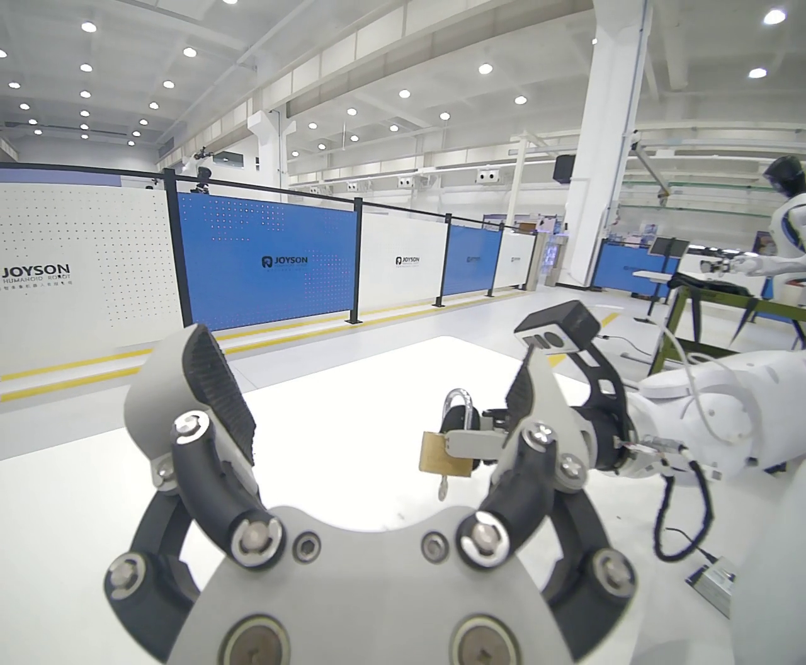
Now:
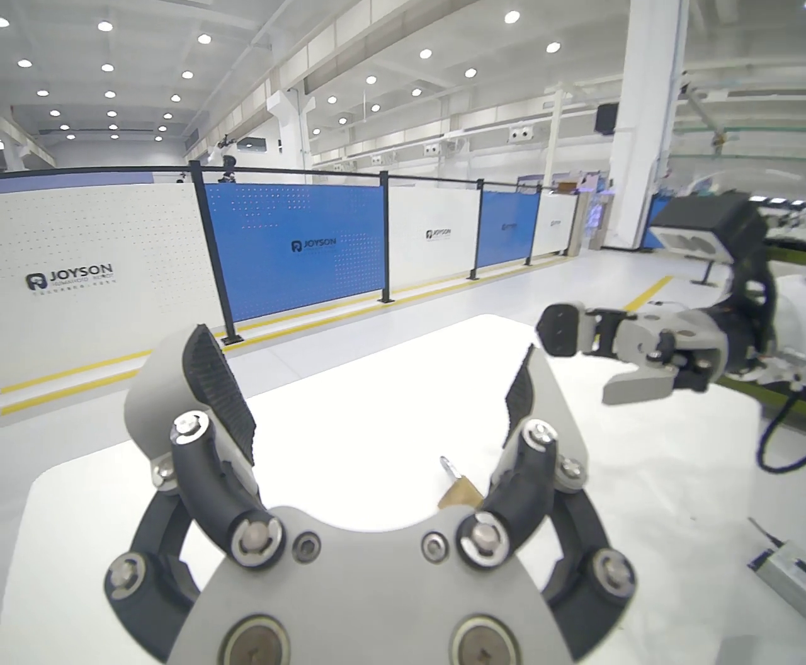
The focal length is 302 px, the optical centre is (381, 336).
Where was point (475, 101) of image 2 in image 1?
[447, 141]
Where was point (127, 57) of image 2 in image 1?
[108, 60]
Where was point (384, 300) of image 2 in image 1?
[352, 320]
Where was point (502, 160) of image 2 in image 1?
[470, 198]
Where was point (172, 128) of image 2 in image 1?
[147, 135]
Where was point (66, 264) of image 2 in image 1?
[21, 261]
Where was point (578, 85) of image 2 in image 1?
[540, 137]
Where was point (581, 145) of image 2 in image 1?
[541, 191]
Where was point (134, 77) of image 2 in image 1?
[113, 80]
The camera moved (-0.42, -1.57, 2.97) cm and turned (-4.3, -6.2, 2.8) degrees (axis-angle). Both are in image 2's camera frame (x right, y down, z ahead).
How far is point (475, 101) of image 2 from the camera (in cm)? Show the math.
Match in image 1: (447, 141)
Lens distortion: too large to triangulate
Estimated depth ≈ 575.6 cm
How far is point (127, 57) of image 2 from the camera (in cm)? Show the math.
Match in image 1: (108, 60)
Lens distortion: too large to triangulate
Estimated depth ≈ 473.3 cm
